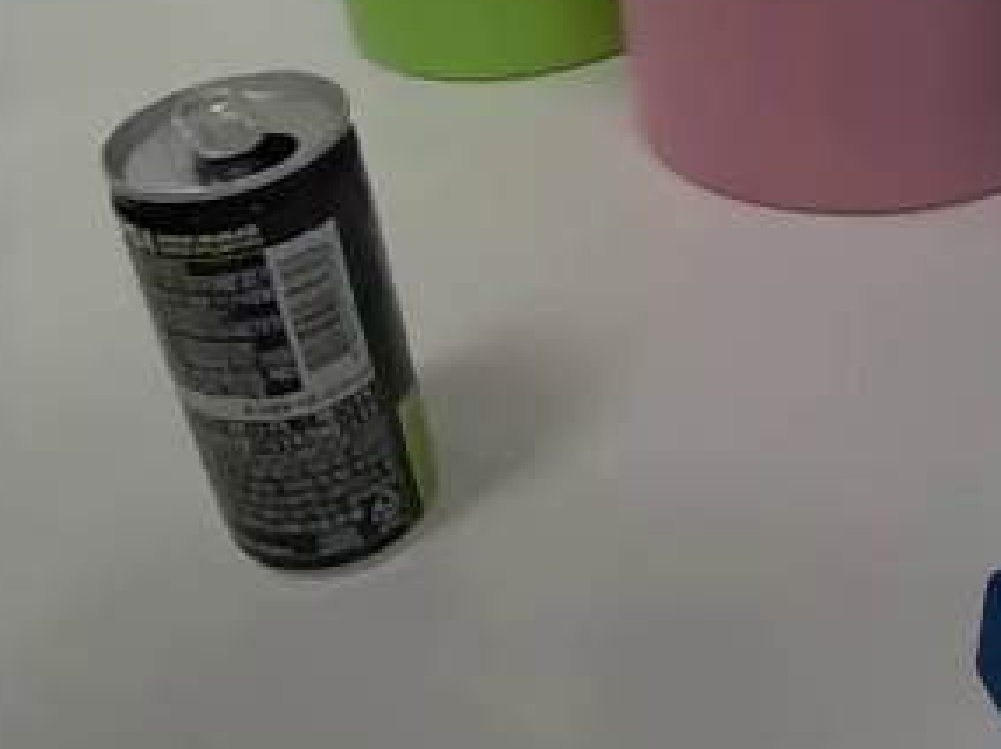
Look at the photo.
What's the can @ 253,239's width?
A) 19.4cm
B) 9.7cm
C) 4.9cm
C

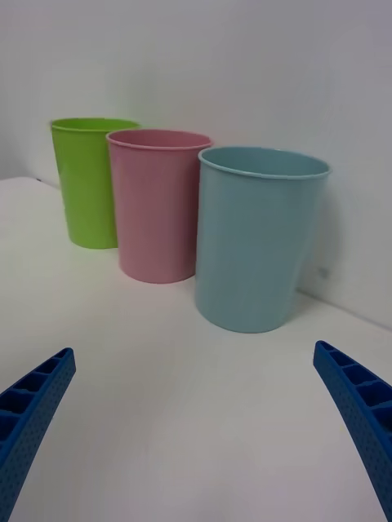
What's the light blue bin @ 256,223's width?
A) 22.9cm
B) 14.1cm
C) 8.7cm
B

